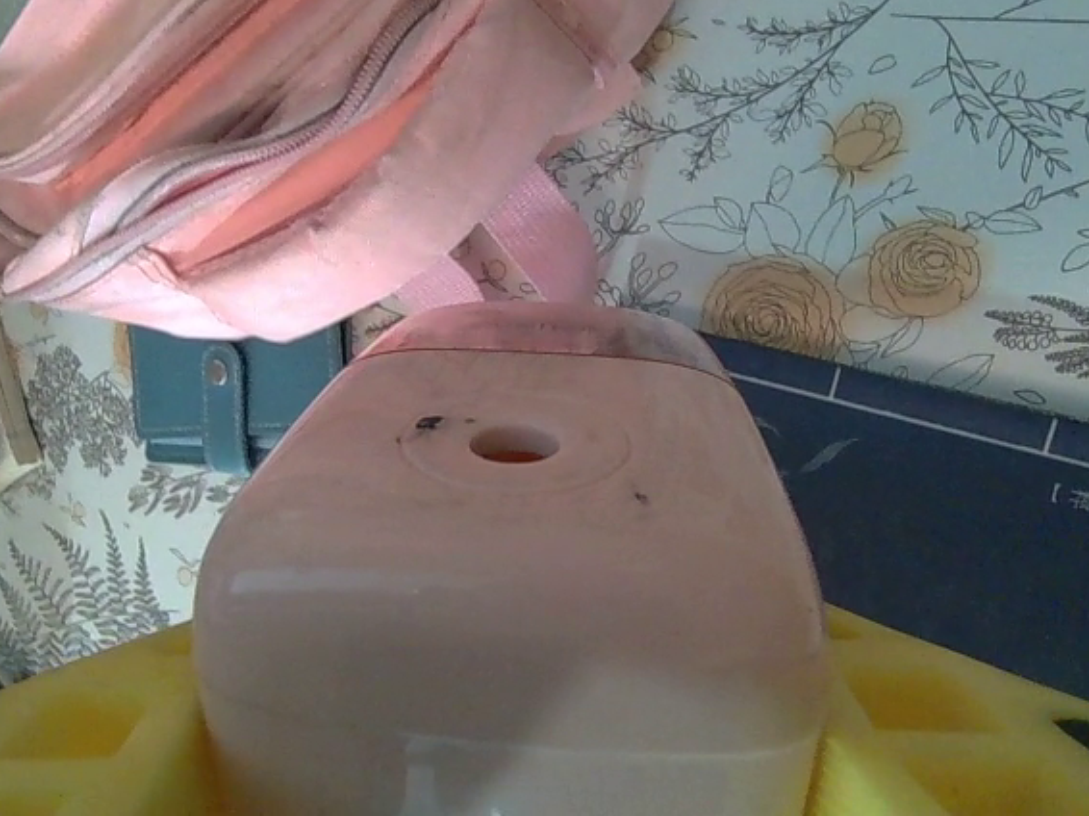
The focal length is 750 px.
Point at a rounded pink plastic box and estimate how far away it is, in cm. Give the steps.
Pixel: (512, 549)
Edges: (204, 559), (810, 559)
Span in the image = 810 - 204 = 606 px
Real span ≈ 4.8 cm
Distance from the camera = focal length × real span / span in the image = 750 × 4.8 / 606 = 5.9 cm
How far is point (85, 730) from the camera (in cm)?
6.3
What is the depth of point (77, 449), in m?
0.352
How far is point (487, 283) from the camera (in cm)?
25.5
